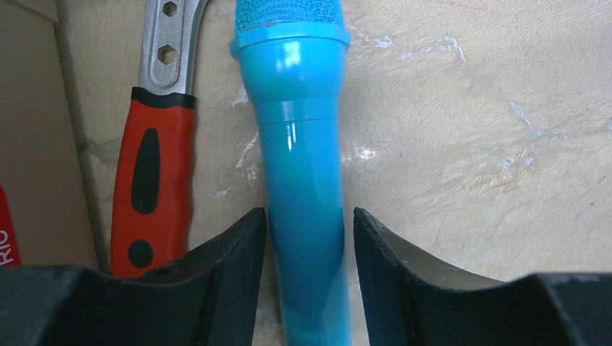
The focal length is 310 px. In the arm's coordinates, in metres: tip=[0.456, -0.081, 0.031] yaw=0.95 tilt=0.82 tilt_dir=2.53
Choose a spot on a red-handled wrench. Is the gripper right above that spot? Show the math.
Red-handled wrench: pixel (151, 187)
Going straight down, the gripper lands at: (307, 232)
Gap right in the image: about -0.076 m
Gap up in the image: about 0.021 m
Image right, in the arm's axes = (cos(yaw), sin(yaw)) = (cos(0.95), sin(0.95)) = (0.582, 0.813)
Image up, in the arm's axes = (-sin(yaw), cos(yaw)) = (-0.813, 0.582)
Move = gap right * image right + gap up * image up = -0.076 * (0.582, 0.813) + 0.021 * (-0.813, 0.582) = (-0.061, -0.050) m
Target = tip + move = (0.456, -0.081) + (-0.061, -0.050) = (0.395, -0.131) m
Length of the move = sqrt((-0.061)^2 + (-0.050)^2) = 0.079 m
Lined up (within 0.02 m)? 0.079 >= 0.02, so no
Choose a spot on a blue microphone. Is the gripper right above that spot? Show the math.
Blue microphone: pixel (303, 158)
Going straight down, the gripper lands at: (307, 232)
Gap right in the image: about -0.002 m
Gap up in the image: about 0.033 m
Image right, in the arm's axes = (cos(yaw), sin(yaw)) = (cos(0.95), sin(0.95)) = (0.582, 0.813)
Image up, in the arm's axes = (-sin(yaw), cos(yaw)) = (-0.813, 0.582)
Move = gap right * image right + gap up * image up = -0.002 * (0.582, 0.813) + 0.033 * (-0.813, 0.582) = (-0.028, 0.018) m
Target = tip + move = (0.456, -0.081) + (-0.028, 0.018) = (0.428, -0.063) m
Length of the move = sqrt((-0.028)^2 + 0.018^2) = 0.033 m
Lined up (within 0.02 m)? 0.033 >= 0.02, so no
